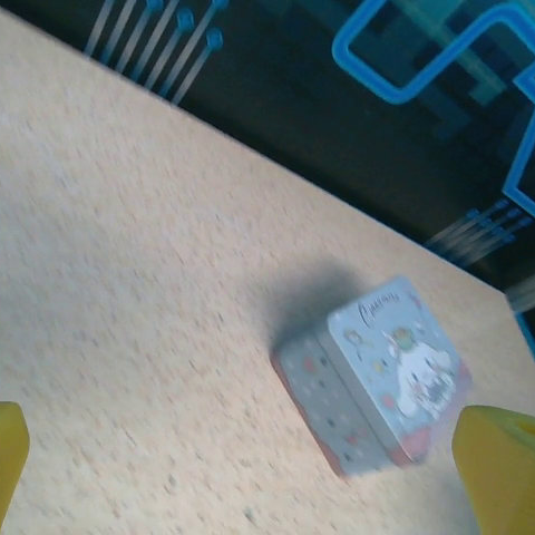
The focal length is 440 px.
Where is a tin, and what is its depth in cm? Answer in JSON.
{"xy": [376, 379], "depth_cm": 34.1}
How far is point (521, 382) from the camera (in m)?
0.680
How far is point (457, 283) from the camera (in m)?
0.737
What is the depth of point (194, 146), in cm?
49.7
